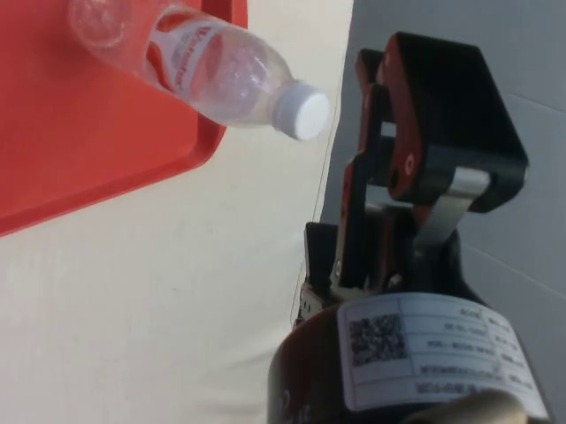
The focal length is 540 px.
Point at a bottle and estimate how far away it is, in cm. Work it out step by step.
Pixel: (193, 55)
Endpoints: (178, 97), (220, 20)
Span in pixels = sqrt((220 - 178)^2 + (97 - 20)^2) = 88 px
Physical span ≈ 5.5 cm
Distance = focal length * physical span / span in pixels = 540 * 5.5 / 88 = 33.8 cm
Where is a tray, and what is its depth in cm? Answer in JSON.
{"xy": [89, 134], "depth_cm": 47.6}
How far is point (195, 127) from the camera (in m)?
0.57
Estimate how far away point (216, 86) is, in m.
0.33
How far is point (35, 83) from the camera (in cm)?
42.0
